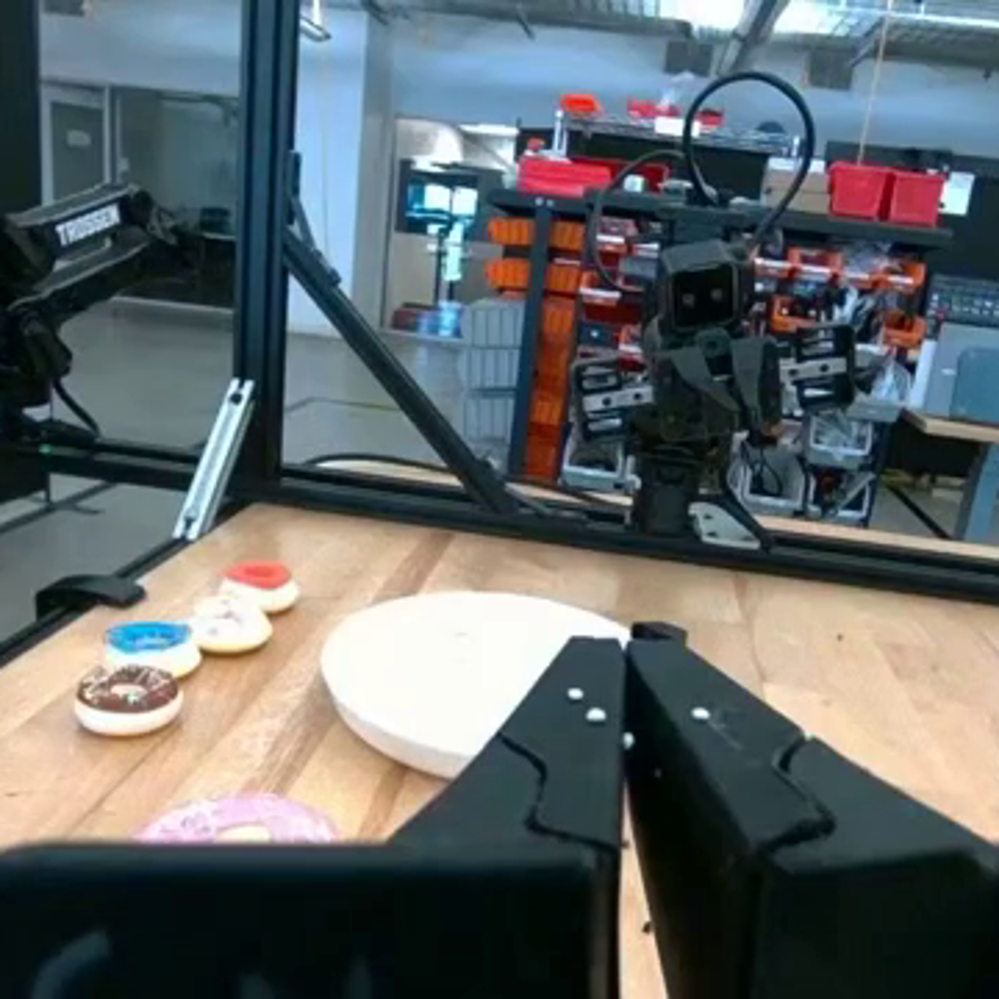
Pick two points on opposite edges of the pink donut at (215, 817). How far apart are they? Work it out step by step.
Physical size ≈ 6.0 cm
Edges: (162, 818), (326, 818)
Apparent size = 326 − 162 = 164 px
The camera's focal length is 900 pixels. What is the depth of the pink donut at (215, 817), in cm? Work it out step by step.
Depth = focal length × physical size ÷ apparent size = 900 × 6.0 ÷ 164 = 32.9 cm
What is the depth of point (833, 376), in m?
0.586
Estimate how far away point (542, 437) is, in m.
2.797
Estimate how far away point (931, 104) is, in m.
4.545
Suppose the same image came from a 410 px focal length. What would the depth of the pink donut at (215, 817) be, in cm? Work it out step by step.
Depth = focal length × physical size ÷ apparent size = 410 × 6.0 ÷ 164 = 15.0 cm
